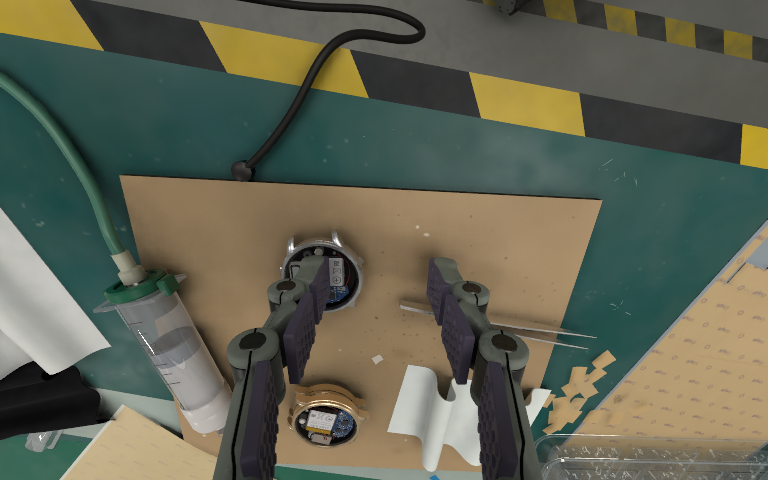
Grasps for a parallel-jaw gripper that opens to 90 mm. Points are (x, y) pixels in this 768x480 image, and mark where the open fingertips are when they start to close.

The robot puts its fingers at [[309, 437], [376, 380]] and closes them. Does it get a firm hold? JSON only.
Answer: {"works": true}

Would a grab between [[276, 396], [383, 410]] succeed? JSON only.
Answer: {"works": true}

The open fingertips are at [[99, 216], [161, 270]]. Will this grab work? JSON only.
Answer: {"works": false, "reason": "too_narrow"}

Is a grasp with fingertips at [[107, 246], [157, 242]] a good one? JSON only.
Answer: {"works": true}

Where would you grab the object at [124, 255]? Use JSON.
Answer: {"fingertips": [[100, 242], [156, 236]]}

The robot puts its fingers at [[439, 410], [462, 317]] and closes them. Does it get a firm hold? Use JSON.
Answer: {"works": false, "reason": "finger_hits_object"}

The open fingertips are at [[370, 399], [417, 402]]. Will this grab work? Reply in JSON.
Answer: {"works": false, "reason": "misses"}

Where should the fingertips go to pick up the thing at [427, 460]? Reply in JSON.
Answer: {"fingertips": [[409, 408], [455, 410]]}

